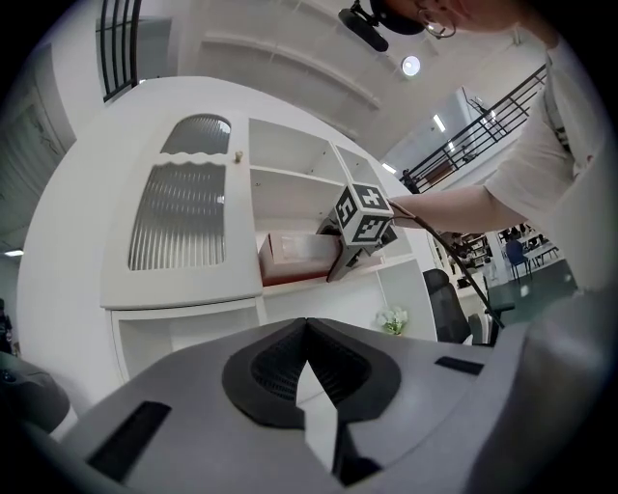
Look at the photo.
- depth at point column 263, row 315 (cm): 23.2
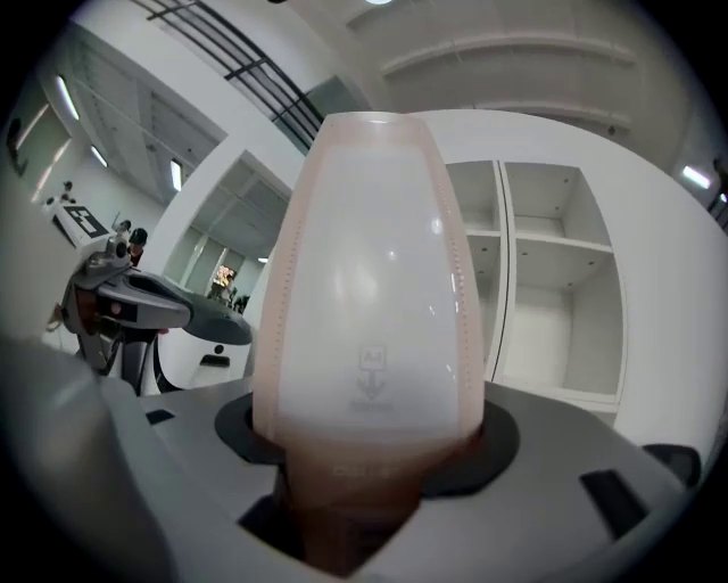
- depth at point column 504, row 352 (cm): 24.8
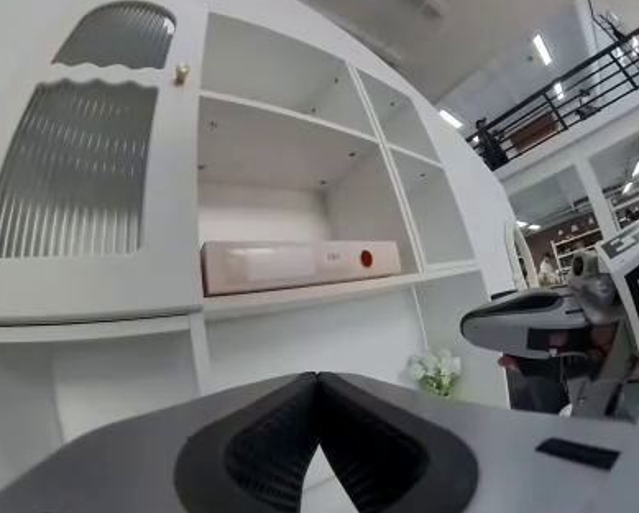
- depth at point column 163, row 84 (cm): 26.8
